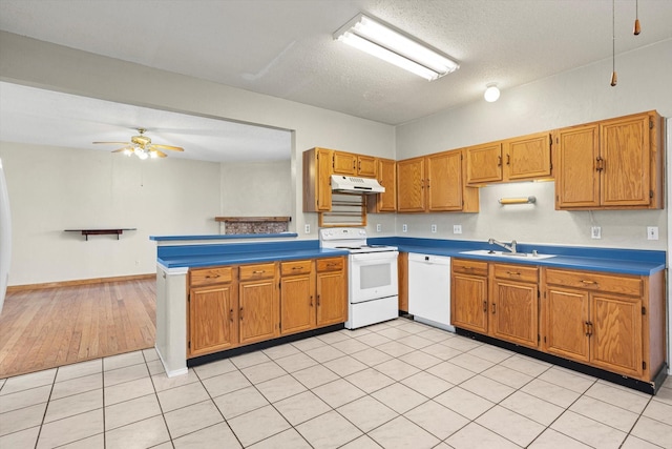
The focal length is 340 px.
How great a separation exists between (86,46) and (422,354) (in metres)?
3.90

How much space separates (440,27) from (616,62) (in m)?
1.72

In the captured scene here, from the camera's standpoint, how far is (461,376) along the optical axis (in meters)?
2.65

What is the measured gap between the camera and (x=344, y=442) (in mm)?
1889

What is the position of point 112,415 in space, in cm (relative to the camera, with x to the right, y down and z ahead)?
(-144, 124, 217)

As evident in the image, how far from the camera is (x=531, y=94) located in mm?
3490

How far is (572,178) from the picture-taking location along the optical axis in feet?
9.74

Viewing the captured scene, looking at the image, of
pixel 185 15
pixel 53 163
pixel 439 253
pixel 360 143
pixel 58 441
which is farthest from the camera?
pixel 53 163

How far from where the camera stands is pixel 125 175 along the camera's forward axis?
6961 mm

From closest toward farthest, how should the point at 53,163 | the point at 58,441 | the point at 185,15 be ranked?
the point at 58,441 → the point at 185,15 → the point at 53,163

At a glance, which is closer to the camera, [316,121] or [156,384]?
[156,384]

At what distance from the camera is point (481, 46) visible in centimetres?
278

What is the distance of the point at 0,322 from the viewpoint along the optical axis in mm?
4086

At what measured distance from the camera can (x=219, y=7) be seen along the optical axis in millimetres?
2273

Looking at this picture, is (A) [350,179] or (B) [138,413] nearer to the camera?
(B) [138,413]

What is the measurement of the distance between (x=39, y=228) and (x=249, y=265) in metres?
5.62

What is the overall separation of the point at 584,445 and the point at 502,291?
4.82 feet

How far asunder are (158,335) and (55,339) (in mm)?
1374

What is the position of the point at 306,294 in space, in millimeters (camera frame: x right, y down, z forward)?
(-314, 739, 3521)

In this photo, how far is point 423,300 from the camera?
3.92 m

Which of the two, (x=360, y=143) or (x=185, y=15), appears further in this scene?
(x=360, y=143)

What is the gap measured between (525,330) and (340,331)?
6.01ft

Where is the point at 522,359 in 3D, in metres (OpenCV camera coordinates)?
(1.66, 1.20, 2.99)
